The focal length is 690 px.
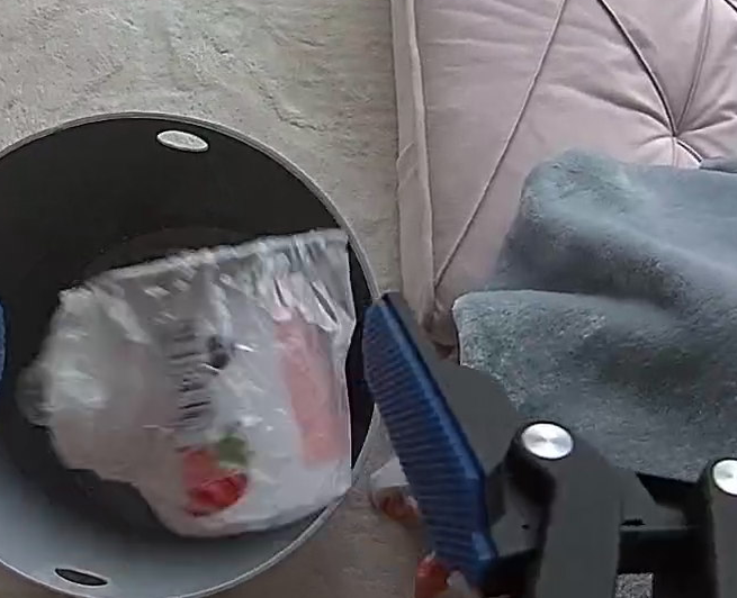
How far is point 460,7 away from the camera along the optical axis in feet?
1.717

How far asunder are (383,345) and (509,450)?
0.036 m

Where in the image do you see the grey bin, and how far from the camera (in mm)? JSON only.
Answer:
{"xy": [140, 578], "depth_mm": 296}

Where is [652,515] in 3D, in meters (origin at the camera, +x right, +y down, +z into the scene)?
(0.039, 0.031, 0.086)

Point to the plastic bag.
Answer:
[218,398]

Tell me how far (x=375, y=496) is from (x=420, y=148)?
27.5cm

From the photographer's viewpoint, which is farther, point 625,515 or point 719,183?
point 719,183

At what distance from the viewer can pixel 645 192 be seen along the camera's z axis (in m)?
0.445

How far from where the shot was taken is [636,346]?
1.043 ft

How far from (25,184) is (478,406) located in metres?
0.294

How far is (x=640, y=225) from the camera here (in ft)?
1.324

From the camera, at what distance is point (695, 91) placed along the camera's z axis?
21.60 inches

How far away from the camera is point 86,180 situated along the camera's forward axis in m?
0.352

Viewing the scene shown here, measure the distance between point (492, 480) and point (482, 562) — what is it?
12 millimetres

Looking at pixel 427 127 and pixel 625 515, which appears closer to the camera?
pixel 625 515

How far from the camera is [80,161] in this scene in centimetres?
32.2

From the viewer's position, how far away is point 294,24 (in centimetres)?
61.1

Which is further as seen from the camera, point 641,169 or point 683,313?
point 641,169

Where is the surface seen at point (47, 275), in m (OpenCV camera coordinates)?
(-0.220, -0.010, 0.445)
